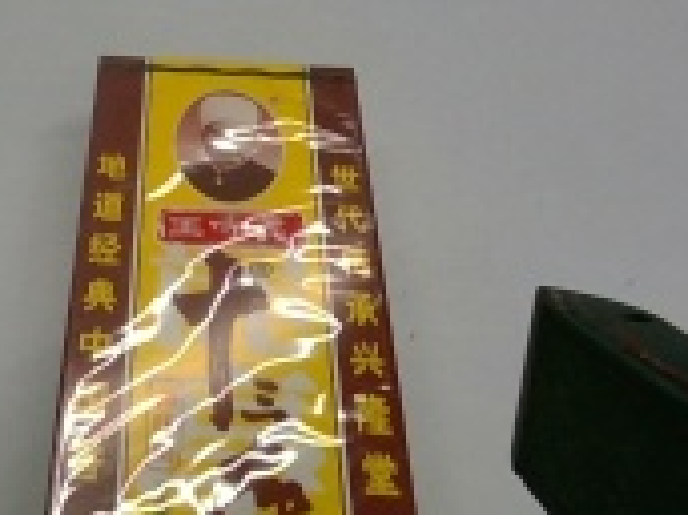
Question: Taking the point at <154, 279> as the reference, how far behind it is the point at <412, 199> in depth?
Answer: Approx. 5.9 centimeters

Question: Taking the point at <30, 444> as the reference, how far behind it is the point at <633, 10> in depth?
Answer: Approx. 12.2 centimeters

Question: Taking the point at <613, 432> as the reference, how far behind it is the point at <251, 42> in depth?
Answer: Approx. 15.3 centimeters

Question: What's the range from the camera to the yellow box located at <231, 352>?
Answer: Approx. 15.1 centimeters

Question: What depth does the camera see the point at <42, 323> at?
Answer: Approx. 17.4 centimeters

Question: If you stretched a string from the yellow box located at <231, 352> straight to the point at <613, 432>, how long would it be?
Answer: Approx. 7.6 centimeters

